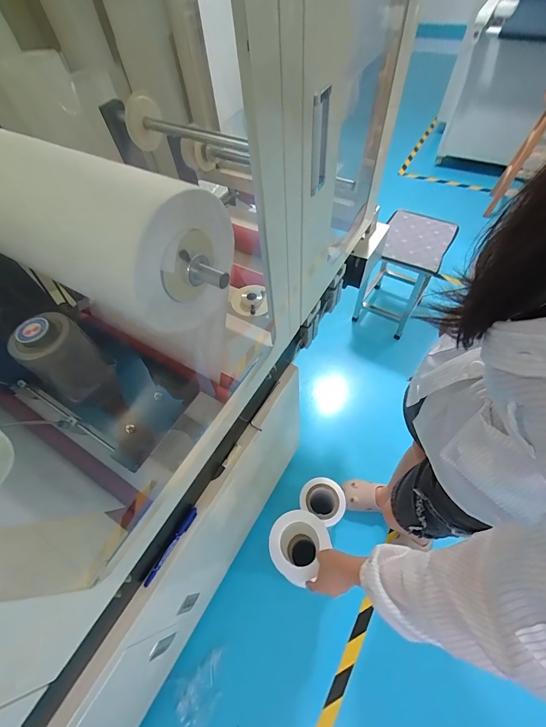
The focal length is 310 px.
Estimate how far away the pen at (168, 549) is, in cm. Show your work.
Edge pixels: (196, 508), (144, 587)
Real span across the view ≈ 16.5 cm
Span in the image = √((196 − 144)² + (587 − 508)²) = 95 px
Depth = focal length × real span ÷ span in the image = 310 × 16.5 ÷ 95 = 53.8 cm
